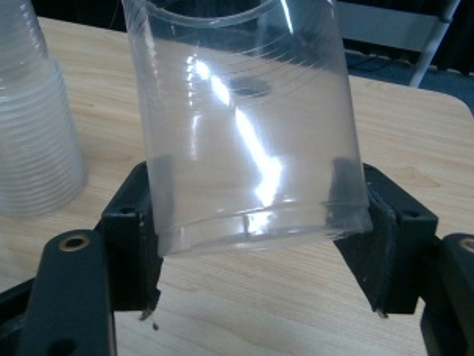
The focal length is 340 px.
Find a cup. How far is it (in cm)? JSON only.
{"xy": [258, 183], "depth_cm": 6.8}
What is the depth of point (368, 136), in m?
0.334
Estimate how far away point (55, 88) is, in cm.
19.7
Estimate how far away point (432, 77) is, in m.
1.869
